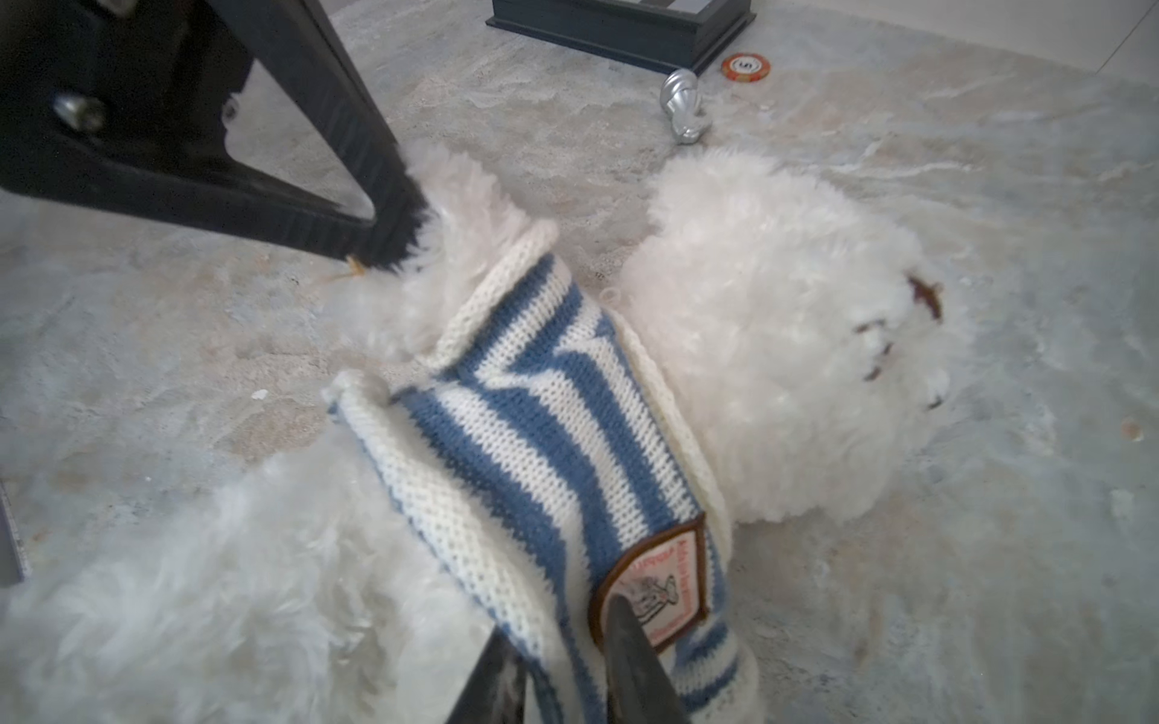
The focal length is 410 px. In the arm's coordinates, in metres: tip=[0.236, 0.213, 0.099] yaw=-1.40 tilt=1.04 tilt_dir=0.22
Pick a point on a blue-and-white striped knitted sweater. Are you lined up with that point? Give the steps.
Blue-and-white striped knitted sweater: at (533, 439)
Going straight down, the gripper lands at: (553, 623)
Gap right in the picture: about -0.002 m
Gap up in the picture: about 0.033 m
Picture right, in the arm's axes = (cos(yaw), sin(yaw)) = (cos(-1.40), sin(-1.40)) = (0.170, -0.985)
Picture up, in the arm's axes = (-sin(yaw), cos(yaw)) = (0.985, 0.170)
Move = gap right * picture right + gap up * picture up = -0.002 * (0.170, -0.985) + 0.033 * (0.985, 0.170) = (0.032, 0.008) m
Goal = tip + move = (0.236, 0.213) + (0.032, 0.008) = (0.268, 0.221) m
Length of the move = sqrt(0.032^2 + 0.008^2) = 0.033 m
Lined up (within 0.02 m)? 0.033 >= 0.02, so no
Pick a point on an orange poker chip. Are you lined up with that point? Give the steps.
Orange poker chip: at (746, 68)
Going straight down, the gripper lands at: (553, 623)
Gap right in the picture: about 0.162 m
Gap up in the picture: about 0.398 m
Picture right, in the arm's axes = (cos(yaw), sin(yaw)) = (cos(-1.40), sin(-1.40)) = (0.170, -0.985)
Picture up, in the arm's axes = (-sin(yaw), cos(yaw)) = (0.985, 0.170)
Move = gap right * picture right + gap up * picture up = 0.162 * (0.170, -0.985) + 0.398 * (0.985, 0.170) = (0.420, -0.092) m
Goal = tip + move = (0.236, 0.213) + (0.420, -0.092) = (0.656, 0.121) m
Length of the move = sqrt(0.420^2 + (-0.092)^2) = 0.430 m
Lined up (within 0.02 m)? 0.430 >= 0.02, so no
